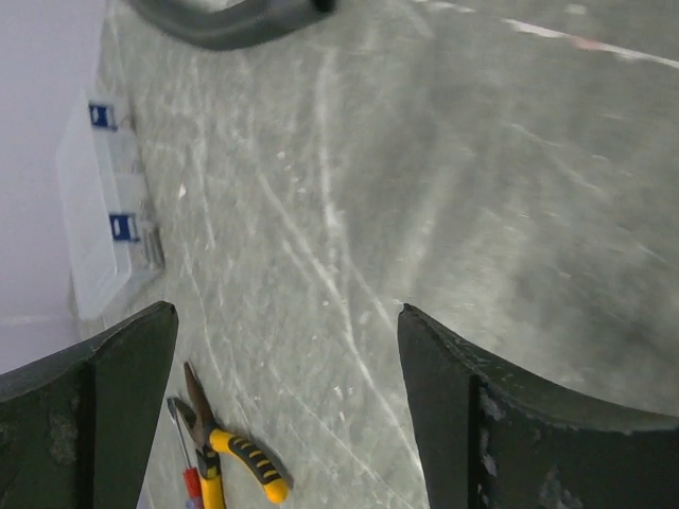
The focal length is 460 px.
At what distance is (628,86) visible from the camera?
0.507 ft

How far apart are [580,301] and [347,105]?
0.476 ft

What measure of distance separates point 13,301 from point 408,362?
0.694 metres

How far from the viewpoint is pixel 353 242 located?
0.793 feet

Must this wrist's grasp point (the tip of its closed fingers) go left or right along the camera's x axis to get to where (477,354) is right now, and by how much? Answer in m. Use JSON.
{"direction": "right", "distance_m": 0.048}

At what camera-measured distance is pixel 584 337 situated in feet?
0.545

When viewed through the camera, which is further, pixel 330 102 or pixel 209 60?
pixel 209 60

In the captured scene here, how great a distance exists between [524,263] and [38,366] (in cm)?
16.2

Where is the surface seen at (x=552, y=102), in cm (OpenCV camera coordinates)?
(7.6, -5.5, 17.1)

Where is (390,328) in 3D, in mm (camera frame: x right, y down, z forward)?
(25, 36, 226)

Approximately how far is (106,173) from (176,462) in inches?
10.75

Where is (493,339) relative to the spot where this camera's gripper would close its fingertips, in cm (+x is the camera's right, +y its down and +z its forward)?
(8.0, 1.6, 4.2)

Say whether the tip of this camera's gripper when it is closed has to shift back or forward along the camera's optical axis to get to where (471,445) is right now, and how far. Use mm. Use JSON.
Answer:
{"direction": "back", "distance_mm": 63}

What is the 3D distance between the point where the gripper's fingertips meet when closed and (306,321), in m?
0.124

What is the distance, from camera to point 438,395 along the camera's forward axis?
10.6 cm

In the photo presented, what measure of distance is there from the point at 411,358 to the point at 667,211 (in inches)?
3.68

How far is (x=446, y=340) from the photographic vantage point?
10.9cm

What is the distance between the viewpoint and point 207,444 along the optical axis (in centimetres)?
34.1

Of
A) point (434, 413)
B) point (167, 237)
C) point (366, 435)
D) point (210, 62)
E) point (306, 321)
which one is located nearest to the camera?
point (434, 413)

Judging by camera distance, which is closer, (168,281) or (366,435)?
(366,435)

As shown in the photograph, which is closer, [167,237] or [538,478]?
[538,478]

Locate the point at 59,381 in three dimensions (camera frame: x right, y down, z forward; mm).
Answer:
(-50, 23, 78)

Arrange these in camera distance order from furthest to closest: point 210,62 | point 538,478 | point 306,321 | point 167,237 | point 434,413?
point 167,237
point 210,62
point 306,321
point 434,413
point 538,478

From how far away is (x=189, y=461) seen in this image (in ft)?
1.261

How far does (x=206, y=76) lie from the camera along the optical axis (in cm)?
34.3

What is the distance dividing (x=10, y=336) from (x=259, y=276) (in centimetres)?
52.7

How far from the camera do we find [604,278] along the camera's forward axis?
0.530 ft
